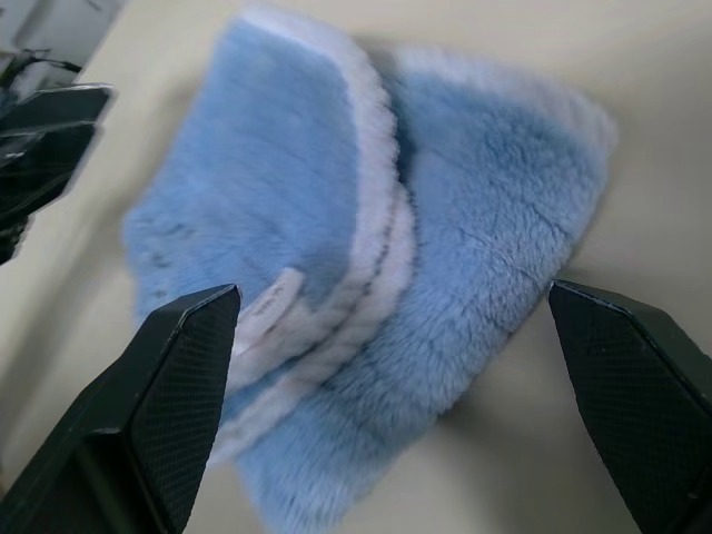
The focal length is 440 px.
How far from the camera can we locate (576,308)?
83mm

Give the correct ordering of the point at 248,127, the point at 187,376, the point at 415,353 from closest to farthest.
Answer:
the point at 187,376, the point at 415,353, the point at 248,127

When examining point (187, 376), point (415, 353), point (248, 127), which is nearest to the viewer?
point (187, 376)

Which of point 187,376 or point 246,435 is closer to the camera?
point 187,376

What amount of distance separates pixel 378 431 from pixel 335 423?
0.035ft

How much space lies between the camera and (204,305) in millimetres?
80

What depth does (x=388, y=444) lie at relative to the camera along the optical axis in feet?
0.323

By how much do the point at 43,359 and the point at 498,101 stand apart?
30.3 centimetres

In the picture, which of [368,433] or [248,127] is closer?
[368,433]

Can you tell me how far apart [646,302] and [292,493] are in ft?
0.292

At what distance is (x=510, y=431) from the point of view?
0.300 feet

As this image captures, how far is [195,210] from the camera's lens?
0.525ft

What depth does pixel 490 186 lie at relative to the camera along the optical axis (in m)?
0.098

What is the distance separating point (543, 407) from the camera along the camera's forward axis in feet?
0.295

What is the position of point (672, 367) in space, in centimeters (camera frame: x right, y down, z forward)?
(4.6, 1.5, 6.3)

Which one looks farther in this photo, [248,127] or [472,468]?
[248,127]

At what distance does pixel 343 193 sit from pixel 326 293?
1.13 inches

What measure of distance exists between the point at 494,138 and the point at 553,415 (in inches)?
2.38

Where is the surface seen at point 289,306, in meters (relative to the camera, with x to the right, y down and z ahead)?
(-0.017, 0.011, 0.120)

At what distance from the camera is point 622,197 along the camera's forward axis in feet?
0.297

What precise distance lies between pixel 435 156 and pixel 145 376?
79 millimetres

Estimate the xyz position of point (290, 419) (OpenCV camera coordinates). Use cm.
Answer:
(-1.5, 3.8, 10.9)

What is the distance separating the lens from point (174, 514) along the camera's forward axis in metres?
0.065
